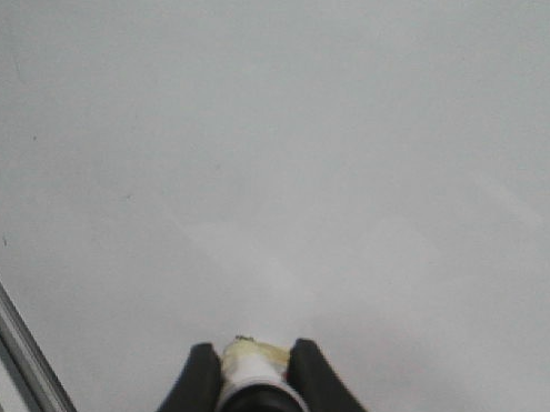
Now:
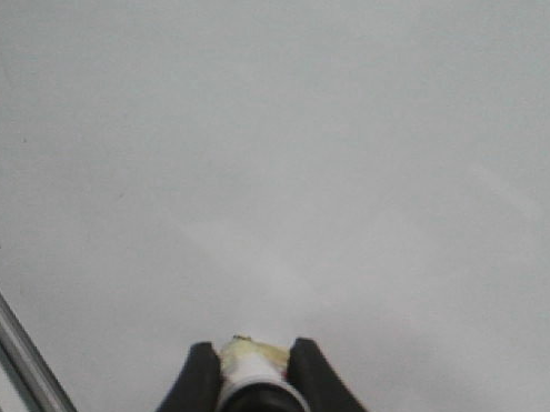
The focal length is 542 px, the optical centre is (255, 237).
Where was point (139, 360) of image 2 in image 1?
[142, 361]
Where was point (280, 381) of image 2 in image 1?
on the gripper
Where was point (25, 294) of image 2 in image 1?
[29, 292]
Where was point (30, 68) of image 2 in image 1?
[43, 66]
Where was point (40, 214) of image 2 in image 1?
[48, 213]
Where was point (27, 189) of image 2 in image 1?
[35, 187]
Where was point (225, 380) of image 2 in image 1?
on the gripper
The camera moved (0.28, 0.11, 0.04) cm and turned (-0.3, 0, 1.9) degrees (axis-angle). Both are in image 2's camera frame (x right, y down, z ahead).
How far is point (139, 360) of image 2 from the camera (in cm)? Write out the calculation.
Same point in image 1: (142, 361)
Lens distortion: small
Without the rotation = (142, 361) rotated by (0.3, 0, -1.9) degrees = (146, 362)
Shift in x = 146 - 139 = 7 px, too small to triangulate
Estimated depth ~ 23.1 cm
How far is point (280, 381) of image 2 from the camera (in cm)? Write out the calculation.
Same point in image 1: it moves with the camera, so can't triangulate
Estimated depth ~ 9.0 cm
